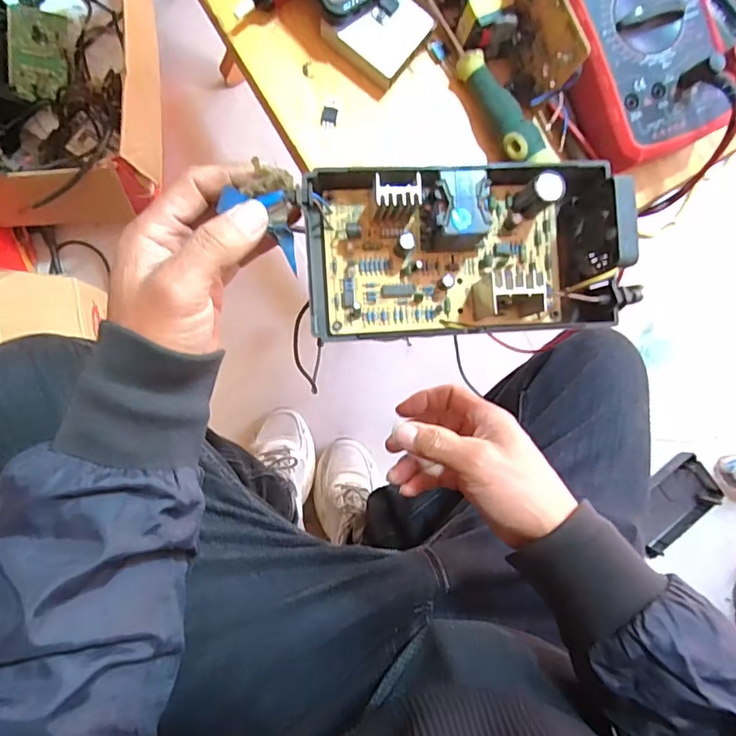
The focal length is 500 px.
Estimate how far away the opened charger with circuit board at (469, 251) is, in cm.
28.7
